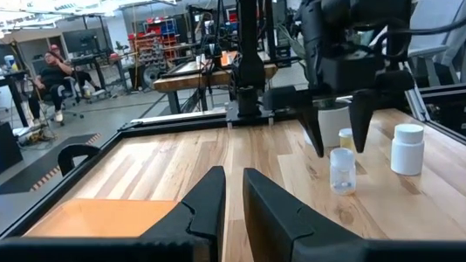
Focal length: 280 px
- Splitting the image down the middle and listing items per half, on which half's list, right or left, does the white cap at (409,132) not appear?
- left
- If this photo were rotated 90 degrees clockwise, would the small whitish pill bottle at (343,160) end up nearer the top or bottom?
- bottom
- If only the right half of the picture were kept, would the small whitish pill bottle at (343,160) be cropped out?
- no
